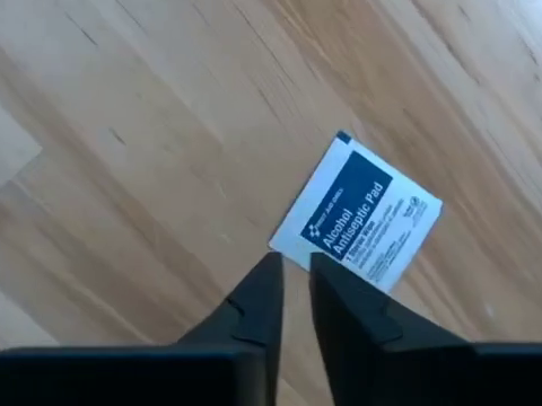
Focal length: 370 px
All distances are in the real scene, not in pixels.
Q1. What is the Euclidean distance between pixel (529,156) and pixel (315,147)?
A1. Roughly 3.5 in

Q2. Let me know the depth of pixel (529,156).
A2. Roughly 5.8 in

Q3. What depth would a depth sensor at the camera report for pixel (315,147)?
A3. Roughly 5.3 in

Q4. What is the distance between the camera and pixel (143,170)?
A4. Roughly 4.9 in

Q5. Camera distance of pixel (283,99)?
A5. Roughly 5.2 in

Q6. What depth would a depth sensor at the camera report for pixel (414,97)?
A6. Roughly 5.4 in

